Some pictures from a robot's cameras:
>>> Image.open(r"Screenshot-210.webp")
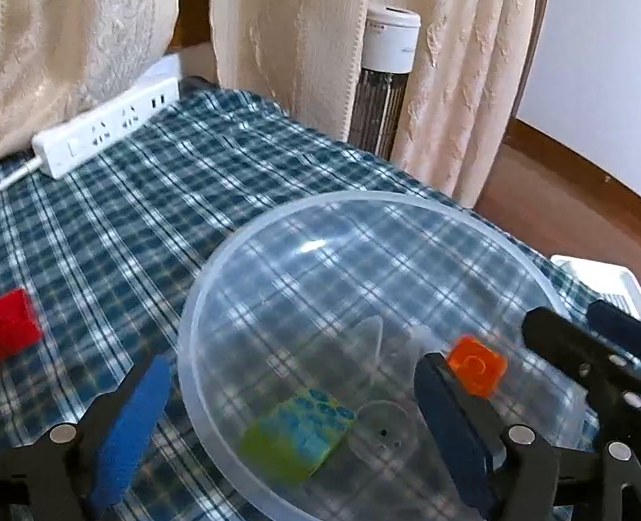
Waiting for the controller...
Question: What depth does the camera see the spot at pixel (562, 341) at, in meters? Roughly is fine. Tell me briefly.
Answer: Depth: 0.12 meters.

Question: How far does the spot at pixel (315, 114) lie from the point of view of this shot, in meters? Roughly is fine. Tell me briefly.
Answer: 0.53 meters or so.

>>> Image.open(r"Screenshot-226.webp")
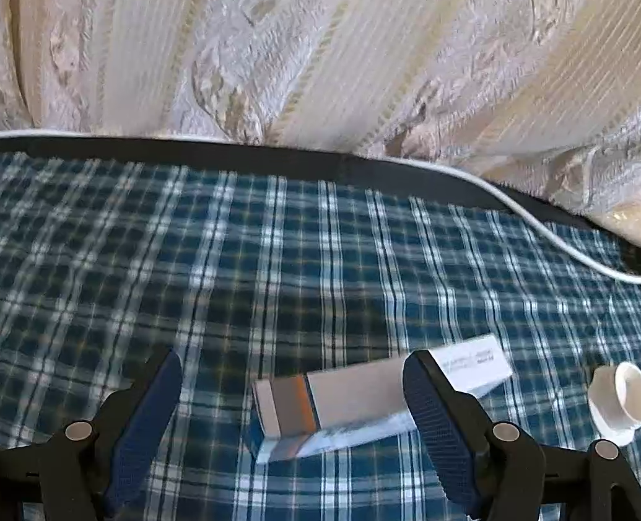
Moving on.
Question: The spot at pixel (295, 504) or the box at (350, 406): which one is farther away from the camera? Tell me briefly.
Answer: The spot at pixel (295, 504), I'd say.

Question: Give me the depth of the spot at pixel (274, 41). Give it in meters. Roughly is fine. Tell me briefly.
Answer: 0.24 meters from the camera.

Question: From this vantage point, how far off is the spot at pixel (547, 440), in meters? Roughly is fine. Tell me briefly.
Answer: It's roughly 0.18 meters from the lens.

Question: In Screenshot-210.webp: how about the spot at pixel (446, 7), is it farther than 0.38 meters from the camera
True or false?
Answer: True

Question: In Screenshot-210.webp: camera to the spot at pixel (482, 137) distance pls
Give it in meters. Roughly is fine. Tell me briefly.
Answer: Close to 1.24 meters.

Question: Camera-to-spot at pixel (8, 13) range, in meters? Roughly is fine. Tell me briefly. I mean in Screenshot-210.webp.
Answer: Close to 0.22 meters.

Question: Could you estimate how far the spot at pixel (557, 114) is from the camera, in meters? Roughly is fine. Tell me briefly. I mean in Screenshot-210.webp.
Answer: It's about 1.91 meters away.

